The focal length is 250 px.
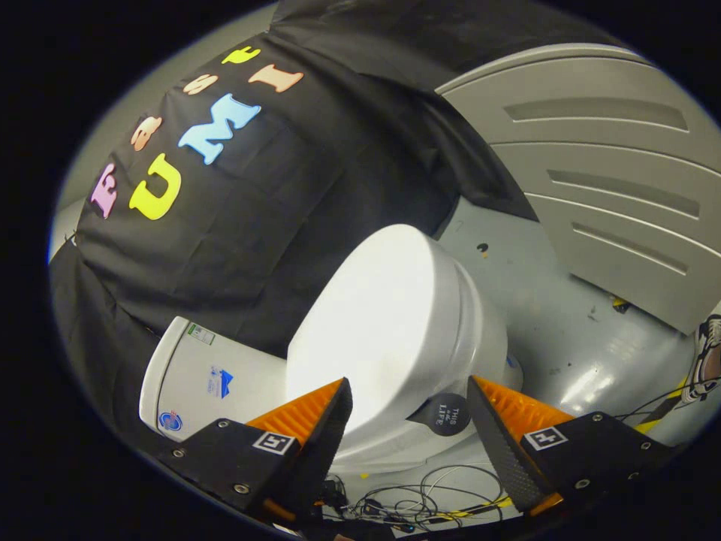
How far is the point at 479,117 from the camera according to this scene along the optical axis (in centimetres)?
22.5

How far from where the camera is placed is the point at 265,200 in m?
0.91

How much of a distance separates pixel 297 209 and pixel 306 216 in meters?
0.05

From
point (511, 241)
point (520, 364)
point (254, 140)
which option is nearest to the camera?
point (520, 364)

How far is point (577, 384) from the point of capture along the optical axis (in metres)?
0.27

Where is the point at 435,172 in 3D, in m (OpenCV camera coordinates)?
(0.311, -0.508, 0.983)

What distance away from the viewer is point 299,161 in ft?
2.90

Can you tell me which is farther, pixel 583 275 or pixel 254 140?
pixel 254 140

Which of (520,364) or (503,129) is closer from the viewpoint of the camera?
(503,129)

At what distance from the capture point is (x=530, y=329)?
43.2cm

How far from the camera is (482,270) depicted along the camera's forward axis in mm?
655

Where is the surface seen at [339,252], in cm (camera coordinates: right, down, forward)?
(-9.0, -8.3, 101.6)

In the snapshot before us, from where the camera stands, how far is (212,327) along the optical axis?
98.3 centimetres

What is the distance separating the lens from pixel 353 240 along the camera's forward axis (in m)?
1.01

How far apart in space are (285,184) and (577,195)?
944 mm

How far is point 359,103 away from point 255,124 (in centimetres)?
45.9

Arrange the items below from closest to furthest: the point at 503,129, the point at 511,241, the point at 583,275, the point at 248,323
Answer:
the point at 503,129 → the point at 583,275 → the point at 511,241 → the point at 248,323

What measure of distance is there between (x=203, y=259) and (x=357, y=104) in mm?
998

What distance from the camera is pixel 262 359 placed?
486 millimetres

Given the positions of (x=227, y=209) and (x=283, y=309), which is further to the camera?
(x=283, y=309)

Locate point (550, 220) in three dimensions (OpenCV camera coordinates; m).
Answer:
(0.300, -0.099, 0.303)

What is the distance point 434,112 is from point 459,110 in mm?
710

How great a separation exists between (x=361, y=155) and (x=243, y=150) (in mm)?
510
